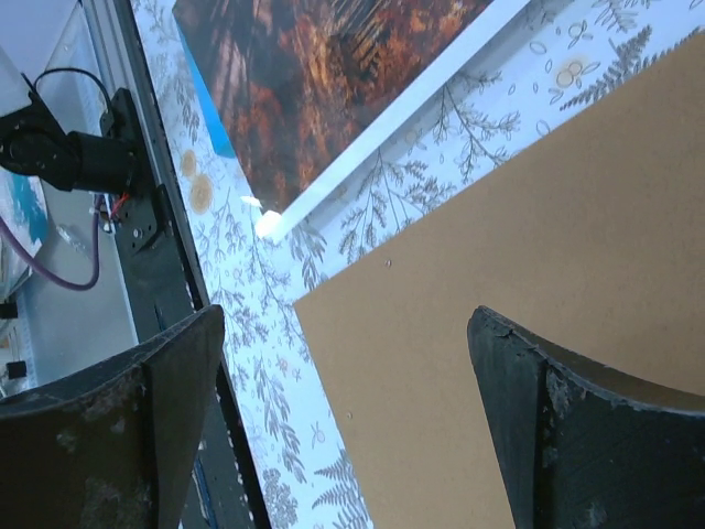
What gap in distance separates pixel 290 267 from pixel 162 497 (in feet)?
0.834

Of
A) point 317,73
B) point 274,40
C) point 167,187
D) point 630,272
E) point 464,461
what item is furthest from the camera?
point 167,187

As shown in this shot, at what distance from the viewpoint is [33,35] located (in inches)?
25.17

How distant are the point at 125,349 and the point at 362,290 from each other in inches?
14.25

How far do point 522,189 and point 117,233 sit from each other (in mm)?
474

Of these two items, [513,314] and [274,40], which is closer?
[513,314]

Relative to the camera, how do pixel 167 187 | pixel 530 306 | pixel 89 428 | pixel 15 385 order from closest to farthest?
pixel 89 428, pixel 530 306, pixel 167 187, pixel 15 385

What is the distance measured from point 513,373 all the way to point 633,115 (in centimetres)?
16.5

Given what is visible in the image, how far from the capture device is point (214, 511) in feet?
1.334

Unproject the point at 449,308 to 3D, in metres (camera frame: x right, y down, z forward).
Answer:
(0.060, 0.025, 0.260)

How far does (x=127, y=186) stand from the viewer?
0.482m

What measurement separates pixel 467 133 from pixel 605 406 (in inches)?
8.47

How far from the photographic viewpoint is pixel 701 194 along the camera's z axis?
188 millimetres

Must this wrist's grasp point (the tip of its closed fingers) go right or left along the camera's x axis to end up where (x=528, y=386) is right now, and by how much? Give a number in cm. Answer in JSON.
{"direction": "right", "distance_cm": 4.4}

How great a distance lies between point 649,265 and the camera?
0.199m

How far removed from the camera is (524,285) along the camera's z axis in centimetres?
23.4

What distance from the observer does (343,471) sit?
31.5cm

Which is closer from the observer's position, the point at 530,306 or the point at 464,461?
the point at 530,306

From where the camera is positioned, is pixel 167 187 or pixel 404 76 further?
pixel 167 187

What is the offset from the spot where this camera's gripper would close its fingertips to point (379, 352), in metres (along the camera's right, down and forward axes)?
(0.022, 0.040, 0.141)

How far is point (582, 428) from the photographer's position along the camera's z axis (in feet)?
0.255

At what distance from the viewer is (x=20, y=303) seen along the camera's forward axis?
74.7cm

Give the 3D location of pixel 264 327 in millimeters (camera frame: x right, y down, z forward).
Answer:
(-73, 53, 368)

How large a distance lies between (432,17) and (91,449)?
0.894 ft

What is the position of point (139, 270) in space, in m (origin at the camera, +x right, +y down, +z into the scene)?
(-0.242, 0.005, 0.492)

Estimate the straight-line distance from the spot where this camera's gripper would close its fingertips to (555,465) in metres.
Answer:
0.079

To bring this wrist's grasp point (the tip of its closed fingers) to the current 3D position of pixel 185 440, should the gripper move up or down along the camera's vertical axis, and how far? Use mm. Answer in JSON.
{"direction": "down", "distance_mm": 29}
